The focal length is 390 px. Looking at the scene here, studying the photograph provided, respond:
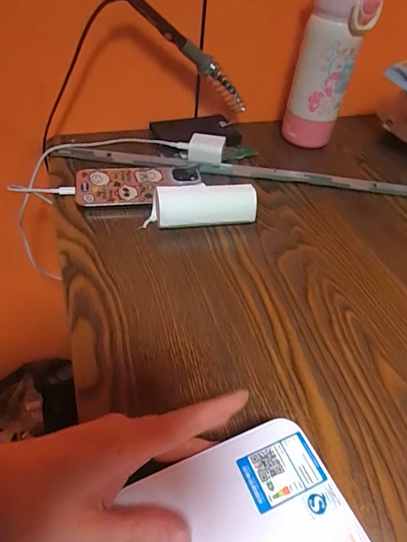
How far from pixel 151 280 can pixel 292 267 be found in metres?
0.139

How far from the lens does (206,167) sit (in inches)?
18.98

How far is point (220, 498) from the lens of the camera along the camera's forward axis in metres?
0.216

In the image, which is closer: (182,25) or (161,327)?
(161,327)

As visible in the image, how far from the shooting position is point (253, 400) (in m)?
0.300

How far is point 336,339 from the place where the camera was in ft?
1.096

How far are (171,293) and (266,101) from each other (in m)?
0.335

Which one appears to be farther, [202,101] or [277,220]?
[202,101]

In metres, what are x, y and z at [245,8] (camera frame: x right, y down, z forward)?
(0.048, -0.299, 0.448)

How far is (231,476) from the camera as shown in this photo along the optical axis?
22.3cm

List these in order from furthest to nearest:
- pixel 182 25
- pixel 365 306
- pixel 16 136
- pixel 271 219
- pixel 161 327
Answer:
1. pixel 182 25
2. pixel 16 136
3. pixel 271 219
4. pixel 365 306
5. pixel 161 327

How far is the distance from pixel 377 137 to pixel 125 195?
366 millimetres

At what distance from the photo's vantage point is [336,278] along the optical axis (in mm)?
386

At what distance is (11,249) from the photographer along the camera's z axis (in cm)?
75.9

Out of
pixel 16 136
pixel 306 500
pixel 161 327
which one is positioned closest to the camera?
pixel 306 500

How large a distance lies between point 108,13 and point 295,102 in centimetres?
24.8

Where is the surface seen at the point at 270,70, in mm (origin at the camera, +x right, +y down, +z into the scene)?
(87, -263, 516)

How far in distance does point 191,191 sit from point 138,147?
0.148 m

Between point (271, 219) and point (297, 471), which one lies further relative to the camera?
point (271, 219)

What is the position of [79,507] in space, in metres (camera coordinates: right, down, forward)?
(-0.060, 0.114, 0.189)

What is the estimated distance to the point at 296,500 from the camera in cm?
21.7

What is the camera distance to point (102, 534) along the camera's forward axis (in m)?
0.189

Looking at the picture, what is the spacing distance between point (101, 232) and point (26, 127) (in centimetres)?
16.1
